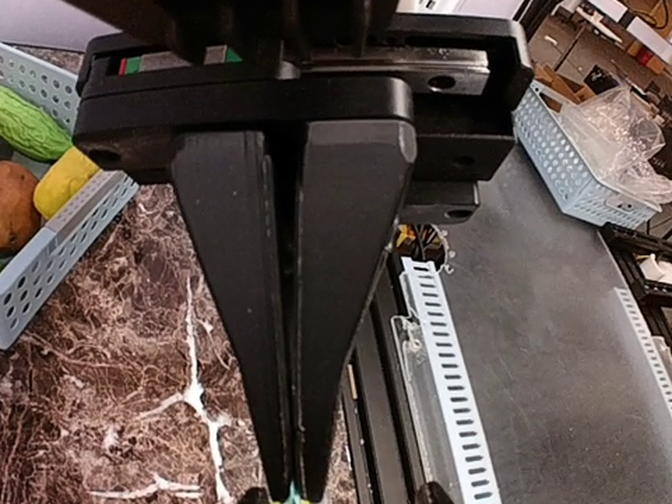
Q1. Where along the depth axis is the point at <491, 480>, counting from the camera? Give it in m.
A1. 0.351 meters.

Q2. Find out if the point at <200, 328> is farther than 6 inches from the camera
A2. Yes.

